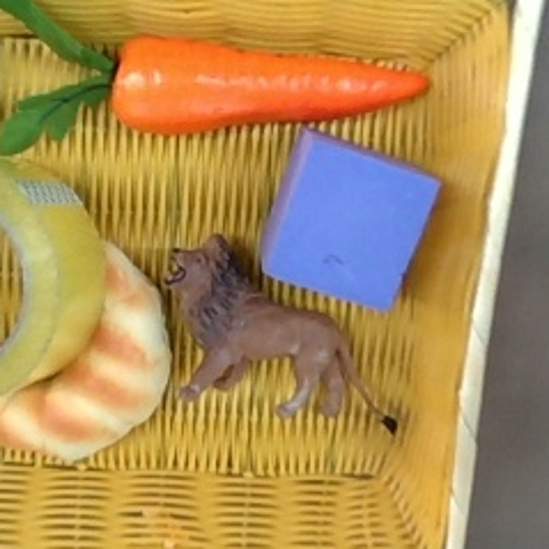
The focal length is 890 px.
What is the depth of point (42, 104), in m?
0.392
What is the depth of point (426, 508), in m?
0.445
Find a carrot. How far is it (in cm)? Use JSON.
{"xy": [168, 86], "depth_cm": 38.7}
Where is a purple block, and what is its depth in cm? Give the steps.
Position in the image: (352, 210)
Opposite edges: (322, 290), (372, 152)
Size in pixels = sqrt((372 - 322)**2 + (290 - 152)**2) = 147 px
Physical size ~ 6.3 cm
Distance from the camera = focal length * physical size / size in pixels = 890 * 6.3 / 147 = 38.1 cm
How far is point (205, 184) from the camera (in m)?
0.436
